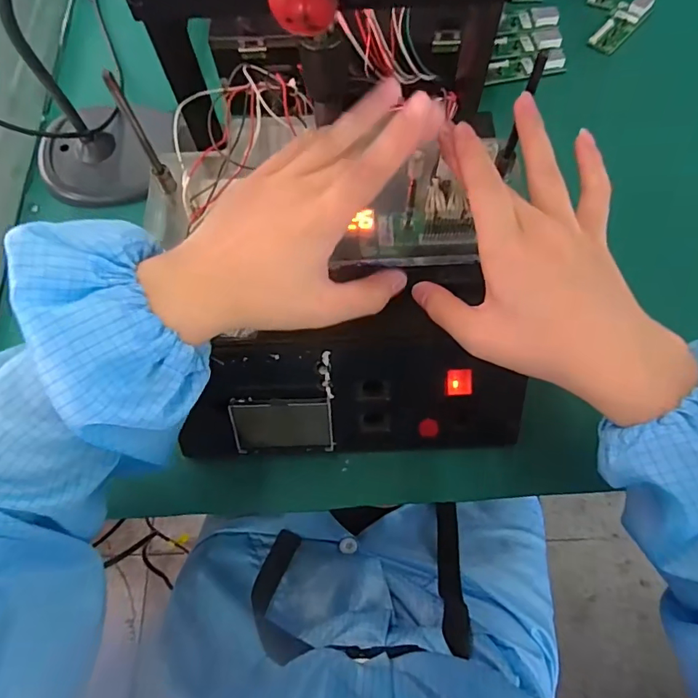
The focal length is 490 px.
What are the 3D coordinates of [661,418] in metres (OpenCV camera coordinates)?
(0.146, 0.032, 0.224)

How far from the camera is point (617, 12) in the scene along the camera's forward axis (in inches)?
22.04

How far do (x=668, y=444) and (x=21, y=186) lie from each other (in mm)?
570

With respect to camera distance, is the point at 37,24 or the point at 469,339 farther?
the point at 37,24

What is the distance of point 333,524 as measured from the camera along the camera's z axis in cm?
55.8

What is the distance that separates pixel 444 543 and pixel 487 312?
37.6 cm

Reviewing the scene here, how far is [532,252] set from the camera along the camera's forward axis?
24.3 centimetres

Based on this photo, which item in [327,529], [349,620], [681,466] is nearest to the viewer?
[681,466]

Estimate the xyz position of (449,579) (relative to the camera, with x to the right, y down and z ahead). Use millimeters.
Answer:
(104, 239, 500)

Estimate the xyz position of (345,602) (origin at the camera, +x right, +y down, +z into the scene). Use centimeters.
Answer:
(-0.3, 25.5, 48.6)

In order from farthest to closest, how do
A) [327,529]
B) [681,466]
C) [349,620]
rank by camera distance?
[327,529] → [349,620] → [681,466]

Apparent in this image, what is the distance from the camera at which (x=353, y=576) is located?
49.9cm

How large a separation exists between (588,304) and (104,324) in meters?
0.225

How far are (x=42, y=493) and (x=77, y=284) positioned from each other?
0.106 metres

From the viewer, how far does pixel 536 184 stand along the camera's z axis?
0.865 feet

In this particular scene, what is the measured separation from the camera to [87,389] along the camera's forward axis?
0.717ft

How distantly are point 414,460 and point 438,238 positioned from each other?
168 millimetres

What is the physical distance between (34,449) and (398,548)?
41.7 cm

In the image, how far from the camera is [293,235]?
0.239 metres

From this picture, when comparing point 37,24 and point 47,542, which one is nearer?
point 47,542

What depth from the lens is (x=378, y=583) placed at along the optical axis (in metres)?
0.501

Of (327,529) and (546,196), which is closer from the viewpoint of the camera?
(546,196)

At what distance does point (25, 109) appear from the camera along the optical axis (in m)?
0.519
